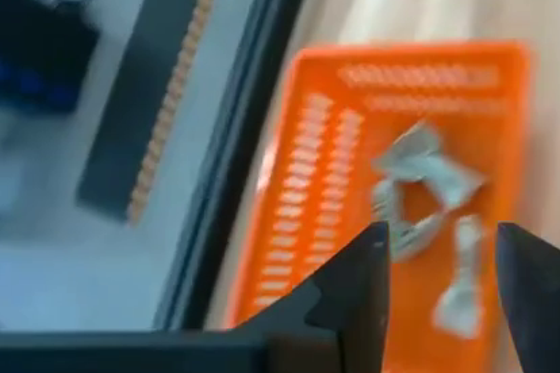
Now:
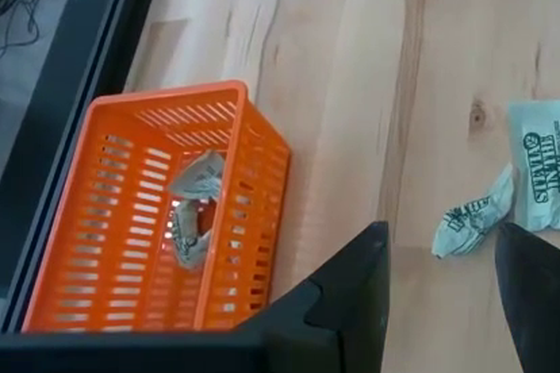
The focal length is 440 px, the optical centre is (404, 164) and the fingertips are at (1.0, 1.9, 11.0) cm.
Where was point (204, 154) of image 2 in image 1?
[418, 124]
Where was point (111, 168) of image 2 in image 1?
[311, 134]
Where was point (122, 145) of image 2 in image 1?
[323, 107]
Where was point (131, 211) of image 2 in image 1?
[326, 185]
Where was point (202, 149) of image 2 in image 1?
[413, 116]
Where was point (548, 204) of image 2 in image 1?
out of view
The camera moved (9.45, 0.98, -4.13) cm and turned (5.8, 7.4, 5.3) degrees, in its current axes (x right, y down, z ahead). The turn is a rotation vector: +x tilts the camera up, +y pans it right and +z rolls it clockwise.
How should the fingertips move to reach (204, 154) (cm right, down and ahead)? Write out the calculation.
Same point in image 1: (418, 124)
Lens distortion: small
Corrected for the turn = (418, 124) rotated by (-5.8, -7.4, -5.3) degrees = (359, 170)
Shift in x = 359 − 204 = 155 px
Pixels from centre = 359 − 404 = -45 px
Depth = (focal length × move right − pixels from centre × move ahead) / shift = (440 × 9.45 − (-45) × (-4.13)) / 155 = (4158 − 185.85) / 155 = 3972.15 / 155 = 25.6 cm
Right of the camera = (x − centre x) × depth / focal length = (204 − 404) × 25.6 / 440 = -11.6 cm
Down from the camera = (y − centre y) × depth / focal length = (154 − 164) × 25.6 / 440 = -0.6 cm
Offset = (right, down, depth) − fingertips = (-11.6, -0.6, 25.6) − (1.0, 1.9, 11.0) = (-12.6, -2.5, 14.6) cm
Between the fingers? no
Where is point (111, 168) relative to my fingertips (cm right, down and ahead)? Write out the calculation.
Same point in image 1: (311, 134)
Lens distortion: small
Corrected for the turn = (311, 134) rotated by (-5.8, -7.4, -5.3) degrees = (249, 190)
Shift in x = 249 − 111 = 138 px
Pixels from centre = 249 − 404 = -155 px
Depth = (focal length × move right − pixels from centre × move ahead) / shift = (440 × 9.45 − (-155) × (-4.13)) / 138 = (4158 − 640.15) / 138 = 3517.85 / 138 = 25.5 cm
Right of the camera ≈ -17.2 cm
Down from the camera ≈ 0.2 cm
Offset = (right, down, depth) − fingertips = (-17.2, 0.2, 25.5) − (1.0, 1.9, 11.0) = (-18.2, -1.7, 14.5) cm
Between the fingers? no
